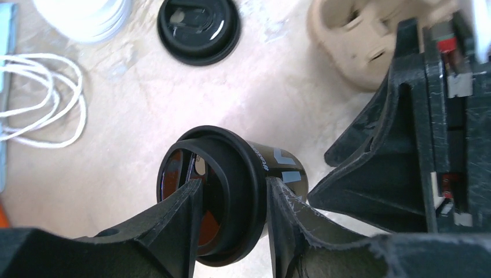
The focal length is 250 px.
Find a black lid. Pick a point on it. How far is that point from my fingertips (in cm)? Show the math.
Where the fingertips would meet: pixel (236, 183), depth ≈ 14.8 cm
Black lid: pixel (198, 23), depth ≈ 25.1 cm
Ahead = object depth - fingertip depth = 25.1 - 14.8 = 10.3 cm
Right of the fingertips ≈ -4.3 cm
Down from the fingertips ≈ -14.5 cm
Distance = √(ahead² + right² + down²) = √(10.3² + (-4.3)² + (-14.5)²) = 18.3 cm
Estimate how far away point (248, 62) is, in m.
0.265
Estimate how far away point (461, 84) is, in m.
0.090
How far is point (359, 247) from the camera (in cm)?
4.0
